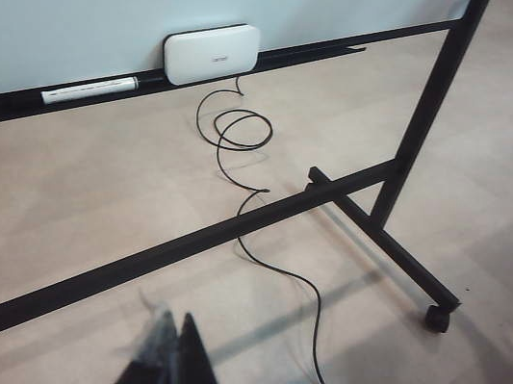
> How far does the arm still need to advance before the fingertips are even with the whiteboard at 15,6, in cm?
Looks like 37.4 centimeters.
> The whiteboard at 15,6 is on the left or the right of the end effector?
Hmm, left.
